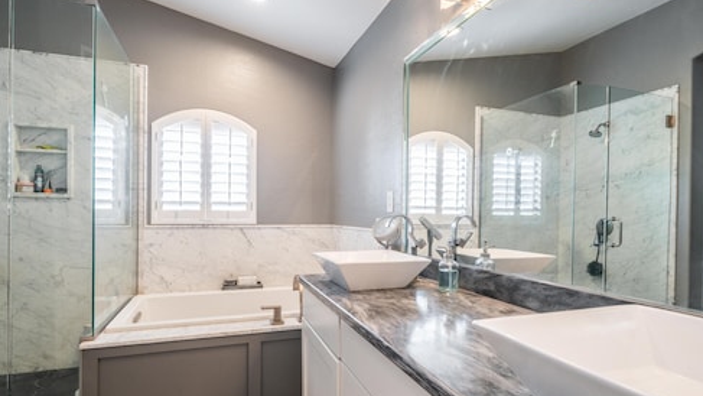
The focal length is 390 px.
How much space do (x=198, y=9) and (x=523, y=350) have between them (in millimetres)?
3411

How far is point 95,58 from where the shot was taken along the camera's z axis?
2301 millimetres

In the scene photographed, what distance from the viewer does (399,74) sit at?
2.34 meters

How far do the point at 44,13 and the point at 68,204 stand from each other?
1.18m

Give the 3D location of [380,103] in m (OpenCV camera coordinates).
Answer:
(0.20, -0.63, 2.60)

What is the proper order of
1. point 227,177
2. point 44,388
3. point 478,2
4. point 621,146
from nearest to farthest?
point 621,146, point 478,2, point 44,388, point 227,177

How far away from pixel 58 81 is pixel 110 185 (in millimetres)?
695

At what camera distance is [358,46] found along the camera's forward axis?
301cm

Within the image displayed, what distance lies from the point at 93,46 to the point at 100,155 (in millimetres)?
627

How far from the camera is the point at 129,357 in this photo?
1938 mm

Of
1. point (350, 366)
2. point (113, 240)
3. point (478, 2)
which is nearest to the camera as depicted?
point (350, 366)

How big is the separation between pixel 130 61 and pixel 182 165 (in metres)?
0.87

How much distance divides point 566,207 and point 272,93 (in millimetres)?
2840

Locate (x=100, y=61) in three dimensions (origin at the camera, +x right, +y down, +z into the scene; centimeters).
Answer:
(-148, -80, 234)

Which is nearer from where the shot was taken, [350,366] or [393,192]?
[350,366]

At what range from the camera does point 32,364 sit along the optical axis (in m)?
2.22

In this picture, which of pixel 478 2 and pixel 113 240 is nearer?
pixel 478 2

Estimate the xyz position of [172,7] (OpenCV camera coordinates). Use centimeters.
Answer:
(-144, -152, 319)

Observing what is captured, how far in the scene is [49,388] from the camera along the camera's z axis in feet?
6.90

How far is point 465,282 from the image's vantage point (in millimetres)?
1549

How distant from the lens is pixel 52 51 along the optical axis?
2.45 m

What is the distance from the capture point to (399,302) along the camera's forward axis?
1345 millimetres

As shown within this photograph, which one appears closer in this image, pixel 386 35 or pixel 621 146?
pixel 621 146
